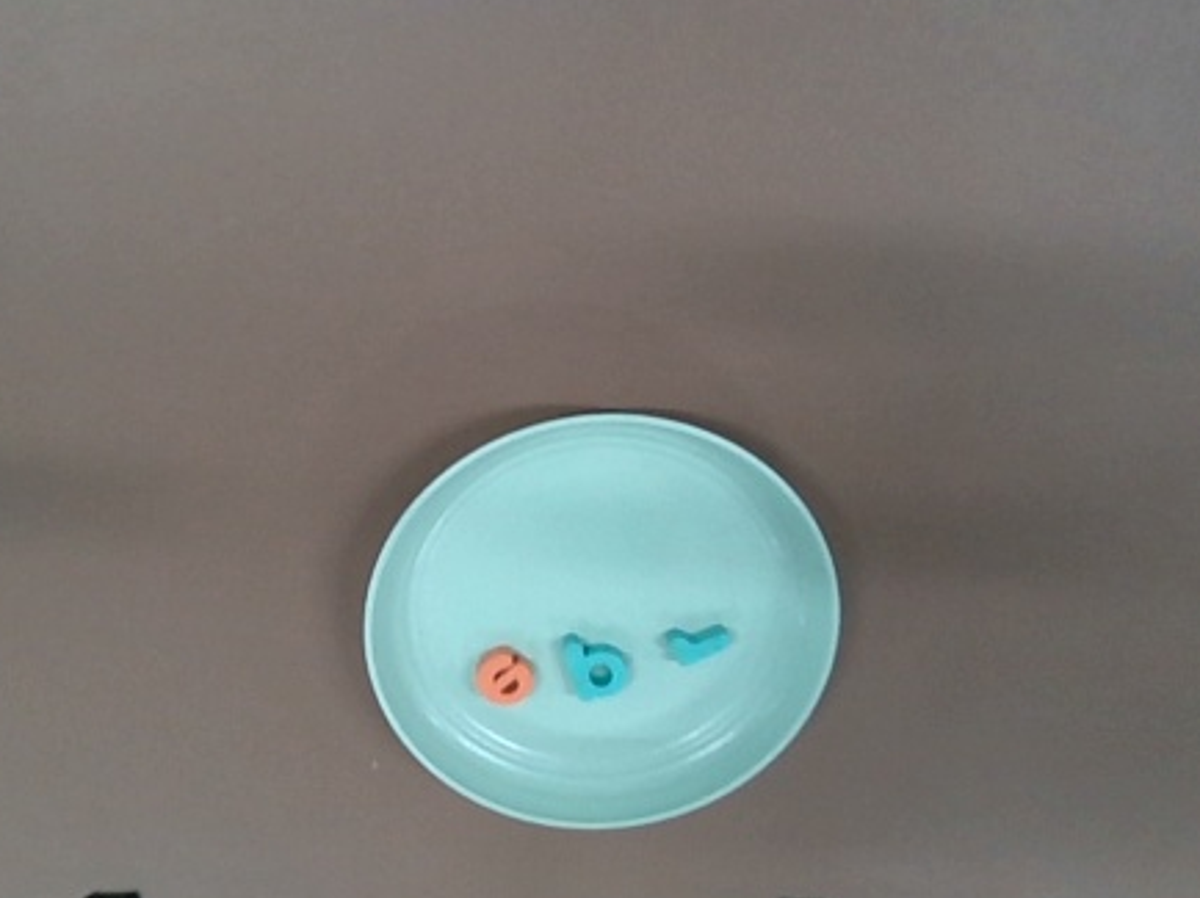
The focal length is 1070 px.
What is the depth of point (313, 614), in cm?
47.1
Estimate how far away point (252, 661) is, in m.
0.481
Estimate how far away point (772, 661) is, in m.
0.470
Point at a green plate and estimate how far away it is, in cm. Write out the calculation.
Pixel: (623, 531)
Edge pixels: (366, 621), (839, 621)
Size in pixels = 839 - 366 = 473 px
Real size ≈ 19.8 cm
Distance from the camera = focal length × real size / size in pixels = 1070 × 19.8 / 473 = 44.8 cm
